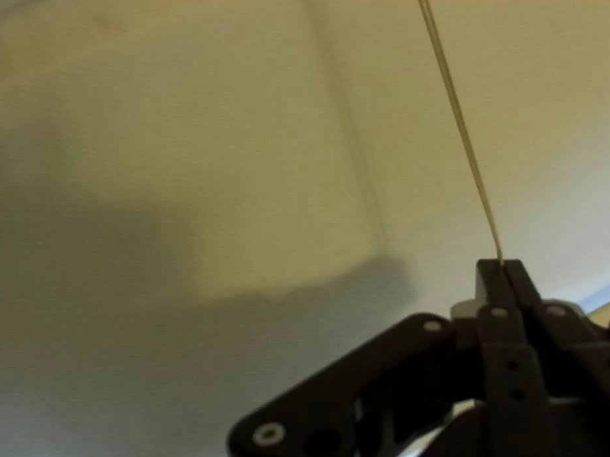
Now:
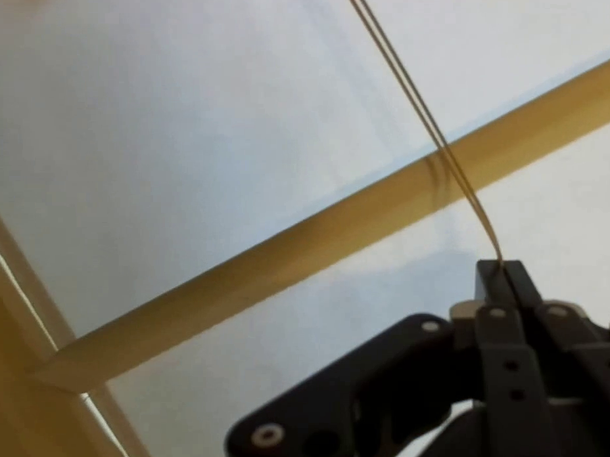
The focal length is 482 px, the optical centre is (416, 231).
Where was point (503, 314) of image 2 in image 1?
on the gripper
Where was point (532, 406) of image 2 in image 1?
on the gripper
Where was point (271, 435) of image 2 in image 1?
on the gripper
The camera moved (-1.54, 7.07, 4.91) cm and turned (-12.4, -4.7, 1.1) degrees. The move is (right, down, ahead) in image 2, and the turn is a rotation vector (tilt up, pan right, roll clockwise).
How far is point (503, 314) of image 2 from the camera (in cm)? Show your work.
Same point in image 1: it moves with the camera, so can't triangulate
Depth ~ 12.5 cm
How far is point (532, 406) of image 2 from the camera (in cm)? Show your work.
Same point in image 1: it moves with the camera, so can't triangulate
Depth ~ 8.5 cm
